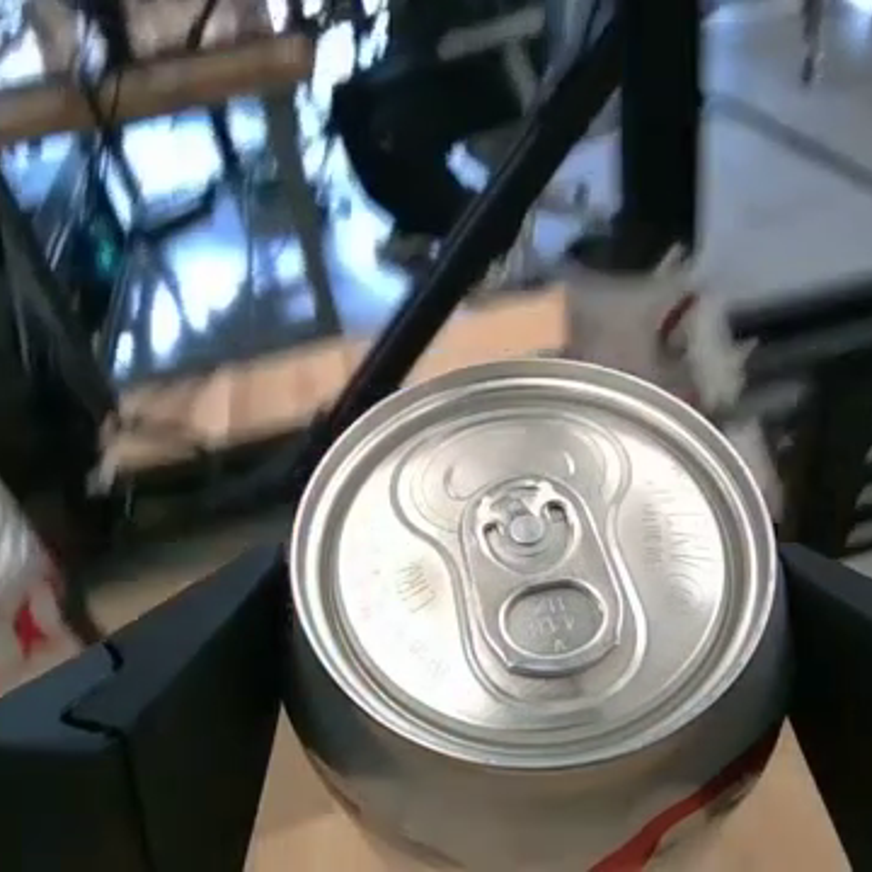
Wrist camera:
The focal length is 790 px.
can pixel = column 536, row 582
